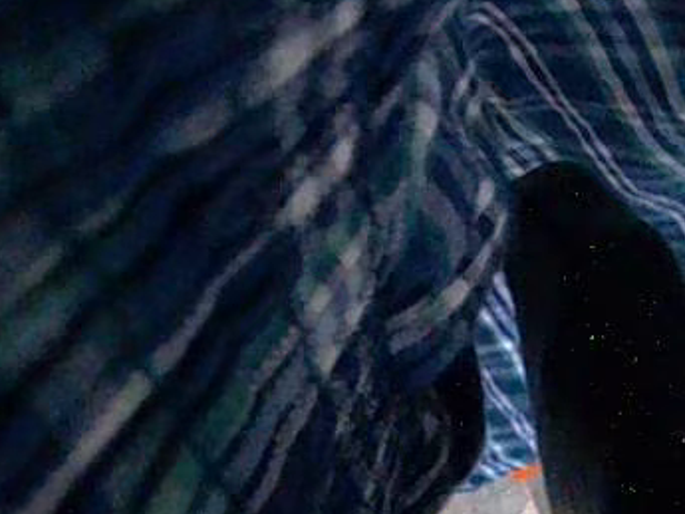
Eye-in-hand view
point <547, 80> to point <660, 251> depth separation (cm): 3.5
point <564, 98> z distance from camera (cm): 11.0
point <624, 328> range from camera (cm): 6.9
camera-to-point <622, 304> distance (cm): 7.1
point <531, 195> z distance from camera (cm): 8.4
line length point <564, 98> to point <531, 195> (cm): 3.2
